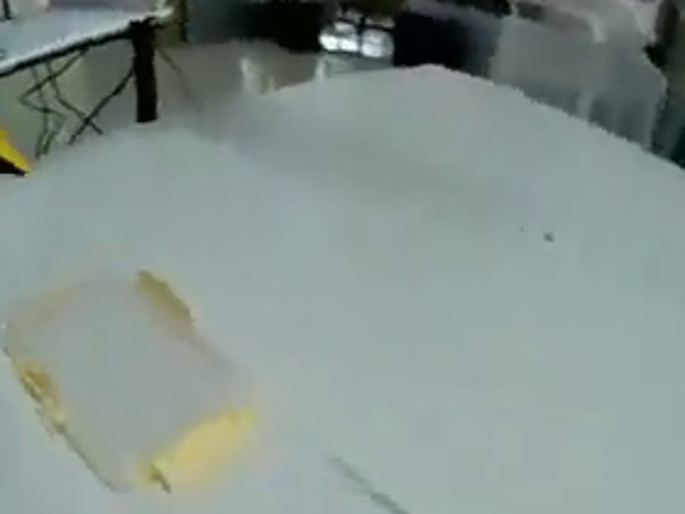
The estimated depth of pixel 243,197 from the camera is 0.50 metres.
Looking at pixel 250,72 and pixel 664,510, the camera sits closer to pixel 664,510.
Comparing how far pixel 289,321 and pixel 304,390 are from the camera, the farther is pixel 289,321.
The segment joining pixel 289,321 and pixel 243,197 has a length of 0.19 metres.
